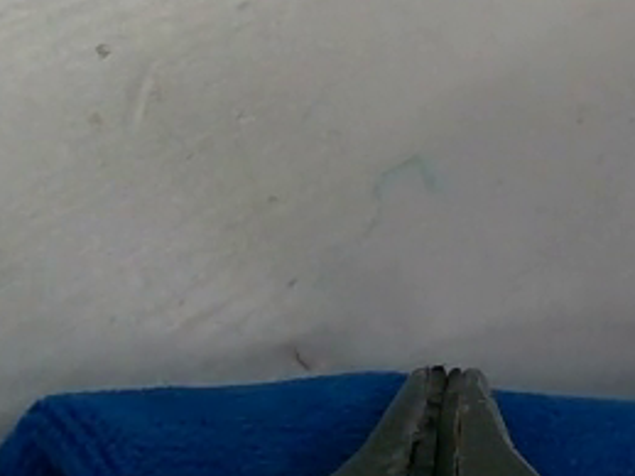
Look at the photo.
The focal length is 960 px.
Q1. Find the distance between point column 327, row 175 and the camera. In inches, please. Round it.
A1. 6 inches

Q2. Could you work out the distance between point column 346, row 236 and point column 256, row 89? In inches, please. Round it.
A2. 1 inch

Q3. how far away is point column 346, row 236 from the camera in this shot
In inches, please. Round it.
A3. 6 inches

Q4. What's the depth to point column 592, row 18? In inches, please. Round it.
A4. 8 inches

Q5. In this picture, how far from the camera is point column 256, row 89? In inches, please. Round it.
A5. 6 inches

